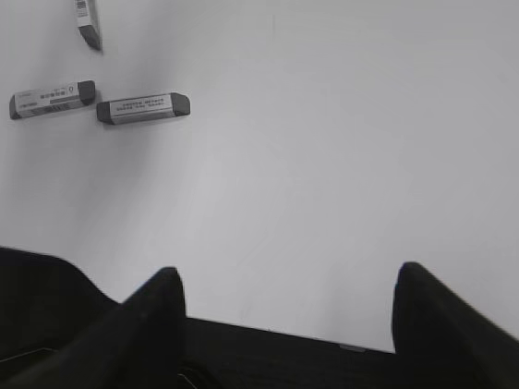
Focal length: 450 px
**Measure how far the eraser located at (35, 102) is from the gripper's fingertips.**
29.7 centimeters

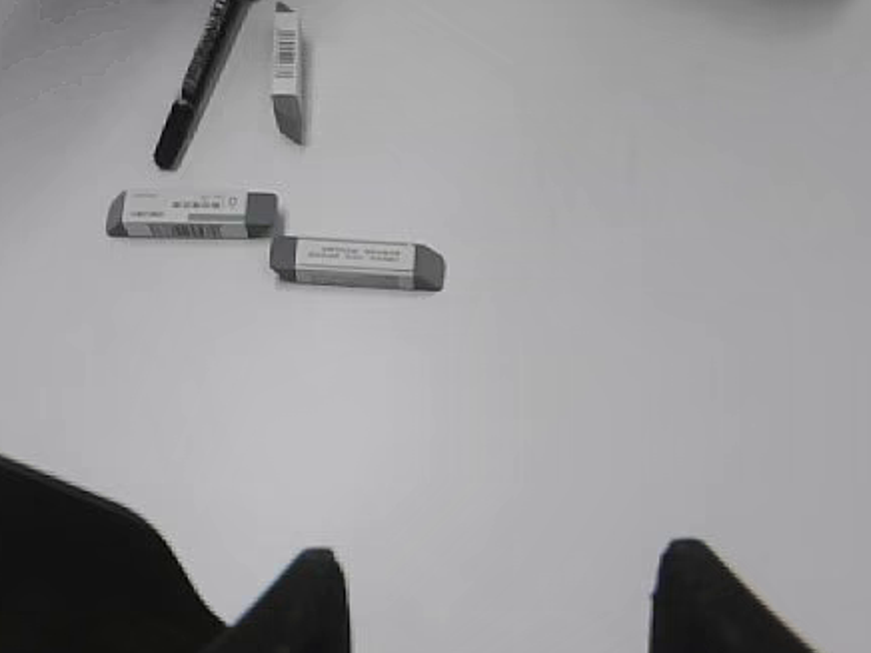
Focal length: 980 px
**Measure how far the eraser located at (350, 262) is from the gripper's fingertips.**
26.5 centimeters

